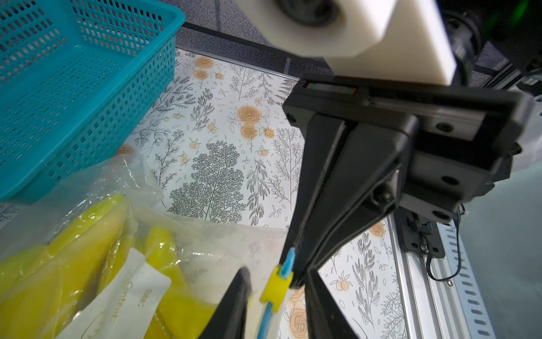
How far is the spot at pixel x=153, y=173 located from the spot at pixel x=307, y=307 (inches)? 11.0in
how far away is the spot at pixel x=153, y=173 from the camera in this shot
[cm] 28.3cm
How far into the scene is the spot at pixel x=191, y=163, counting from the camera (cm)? 30.3cm
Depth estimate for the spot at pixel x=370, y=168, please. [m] 0.079m
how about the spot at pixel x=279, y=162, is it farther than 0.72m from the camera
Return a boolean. false
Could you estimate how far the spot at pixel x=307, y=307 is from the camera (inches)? 3.4in
